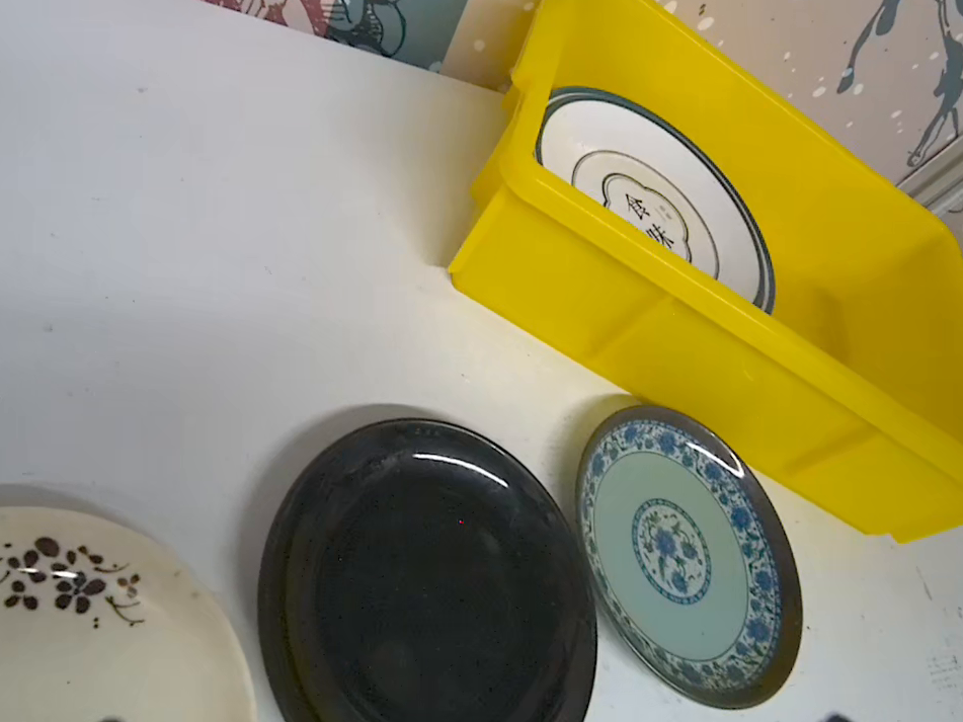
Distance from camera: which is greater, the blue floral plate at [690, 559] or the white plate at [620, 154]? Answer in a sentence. For the blue floral plate at [690, 559] versus the white plate at [620, 154], the deeper object is the white plate.
